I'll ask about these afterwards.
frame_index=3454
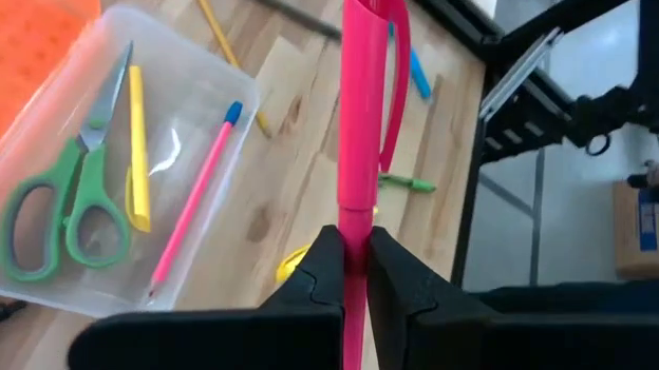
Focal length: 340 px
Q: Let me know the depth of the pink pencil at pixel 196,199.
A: I'd estimate 288mm.
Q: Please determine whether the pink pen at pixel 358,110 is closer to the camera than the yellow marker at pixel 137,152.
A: yes
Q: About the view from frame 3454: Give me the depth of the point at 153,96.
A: It's roughly 291mm from the lens.
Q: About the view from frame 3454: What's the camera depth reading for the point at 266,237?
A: 322mm or so.
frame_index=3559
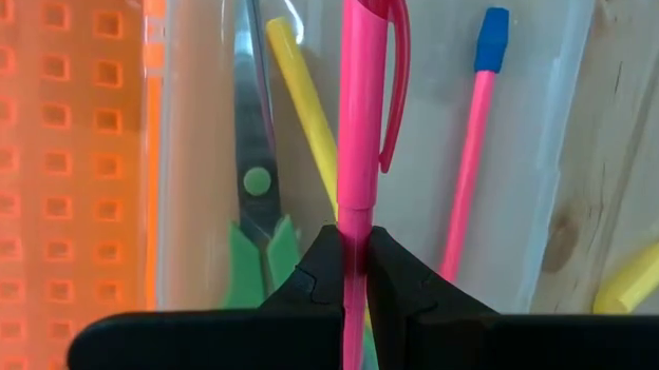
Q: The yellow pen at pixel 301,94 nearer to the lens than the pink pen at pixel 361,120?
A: no
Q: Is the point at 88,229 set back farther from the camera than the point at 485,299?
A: no
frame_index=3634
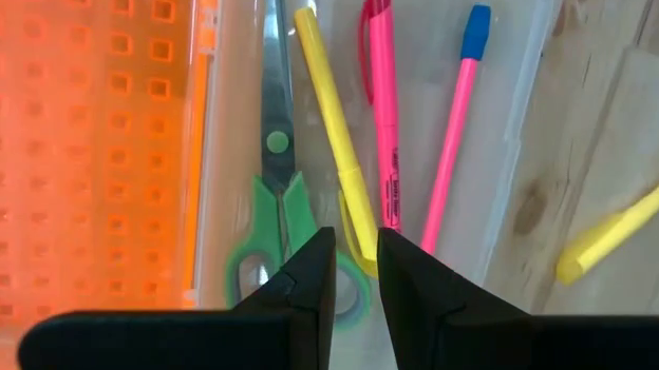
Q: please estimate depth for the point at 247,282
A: Looks like 177mm.
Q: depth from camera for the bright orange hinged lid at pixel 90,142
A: I'd estimate 158mm.
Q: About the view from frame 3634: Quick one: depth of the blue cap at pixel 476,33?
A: It's about 162mm away.
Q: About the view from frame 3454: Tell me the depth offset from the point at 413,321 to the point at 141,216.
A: Approximately 196mm.
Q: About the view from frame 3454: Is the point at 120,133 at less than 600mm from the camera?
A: yes
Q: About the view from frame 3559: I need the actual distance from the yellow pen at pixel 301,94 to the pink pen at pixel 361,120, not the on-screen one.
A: 47mm
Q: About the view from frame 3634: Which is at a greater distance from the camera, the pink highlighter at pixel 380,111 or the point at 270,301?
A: I'd go with the pink highlighter at pixel 380,111.
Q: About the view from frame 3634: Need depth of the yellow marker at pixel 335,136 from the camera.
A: Close to 162mm.
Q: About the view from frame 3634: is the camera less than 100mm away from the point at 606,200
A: no
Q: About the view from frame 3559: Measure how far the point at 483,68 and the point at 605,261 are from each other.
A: About 128mm apart.
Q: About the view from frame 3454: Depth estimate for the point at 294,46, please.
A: Close to 384mm.
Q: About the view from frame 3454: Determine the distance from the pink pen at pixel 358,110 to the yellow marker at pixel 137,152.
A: approx 242mm
